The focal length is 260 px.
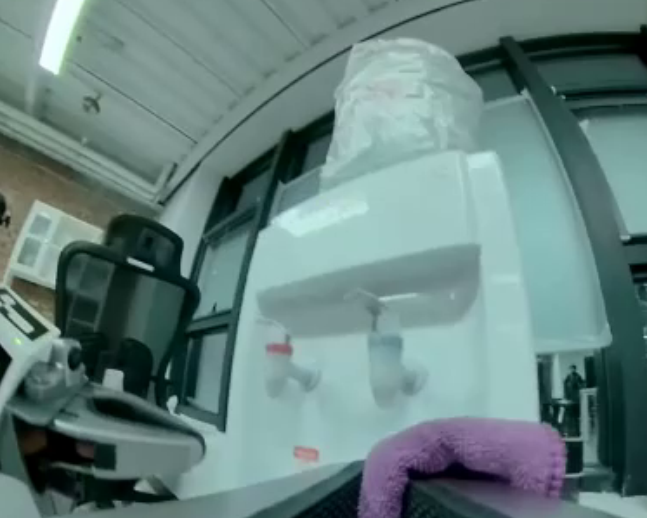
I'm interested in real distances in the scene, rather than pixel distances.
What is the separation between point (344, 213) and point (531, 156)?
1.051m

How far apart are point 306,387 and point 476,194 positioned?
0.230 meters

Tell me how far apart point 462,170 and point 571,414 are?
0.576 meters

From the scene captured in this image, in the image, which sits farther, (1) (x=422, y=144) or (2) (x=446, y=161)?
(1) (x=422, y=144)

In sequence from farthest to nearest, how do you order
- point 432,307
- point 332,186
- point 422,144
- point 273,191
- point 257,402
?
point 273,191
point 332,186
point 422,144
point 257,402
point 432,307

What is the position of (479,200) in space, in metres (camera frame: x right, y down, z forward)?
(0.114, -0.050, 0.180)

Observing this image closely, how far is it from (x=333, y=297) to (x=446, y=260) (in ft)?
0.389

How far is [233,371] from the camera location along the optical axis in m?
0.279

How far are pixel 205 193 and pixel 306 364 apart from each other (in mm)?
2660

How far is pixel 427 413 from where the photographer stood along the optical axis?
15.7 cm

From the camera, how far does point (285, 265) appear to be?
284mm

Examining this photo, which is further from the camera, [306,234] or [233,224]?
[233,224]

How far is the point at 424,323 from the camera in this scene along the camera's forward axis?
0.193 meters

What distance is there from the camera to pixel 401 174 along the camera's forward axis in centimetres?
23.8

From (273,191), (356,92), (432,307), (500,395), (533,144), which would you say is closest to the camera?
(500,395)

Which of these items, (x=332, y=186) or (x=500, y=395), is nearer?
(x=500, y=395)

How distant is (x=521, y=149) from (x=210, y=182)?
255.3 centimetres

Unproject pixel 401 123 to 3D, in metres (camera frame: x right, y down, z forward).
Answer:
(0.099, -0.191, 0.352)

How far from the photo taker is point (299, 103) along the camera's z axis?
197.0 cm

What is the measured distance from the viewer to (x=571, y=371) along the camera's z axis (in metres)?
0.500

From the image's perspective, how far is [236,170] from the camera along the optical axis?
2.632 metres

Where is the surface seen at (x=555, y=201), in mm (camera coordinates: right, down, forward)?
(779, -253, 714)

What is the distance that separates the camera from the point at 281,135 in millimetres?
2173
